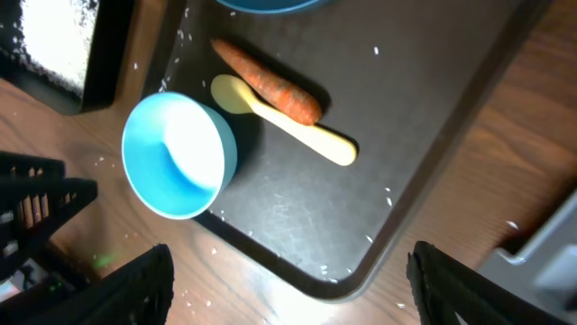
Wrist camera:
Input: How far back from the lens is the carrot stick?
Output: 0.247 metres
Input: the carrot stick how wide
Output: 0.021 metres
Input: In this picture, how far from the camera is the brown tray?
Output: 0.285 metres
